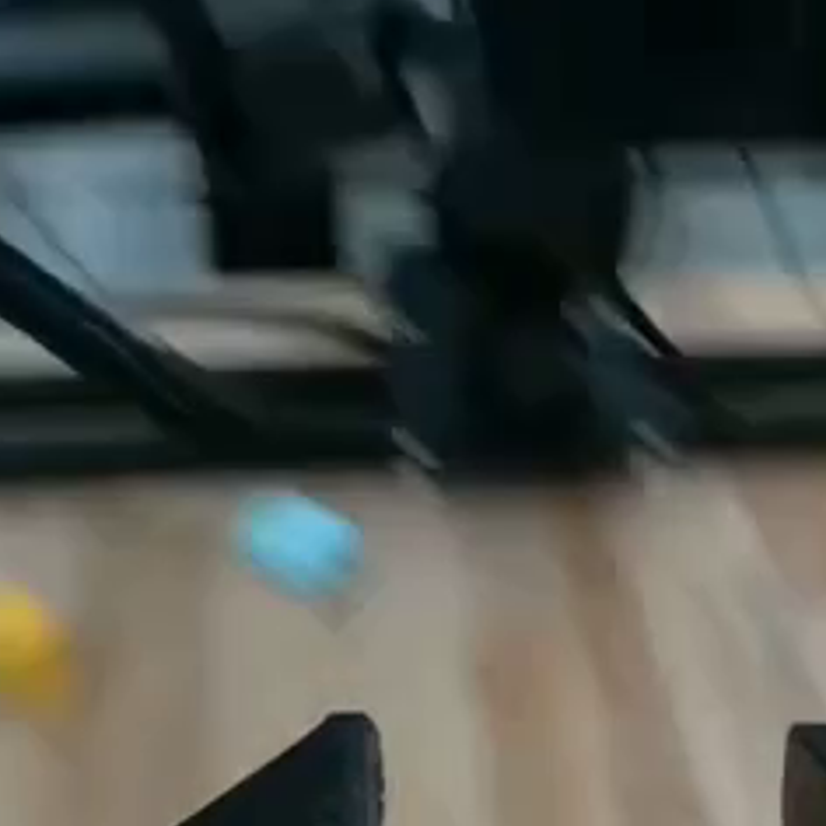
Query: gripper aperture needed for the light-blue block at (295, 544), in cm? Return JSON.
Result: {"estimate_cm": 5.2}
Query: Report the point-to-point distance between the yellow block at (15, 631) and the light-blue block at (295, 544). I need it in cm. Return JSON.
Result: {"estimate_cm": 11.3}
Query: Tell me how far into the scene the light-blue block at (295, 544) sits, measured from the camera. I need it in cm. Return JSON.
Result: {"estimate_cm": 46.1}
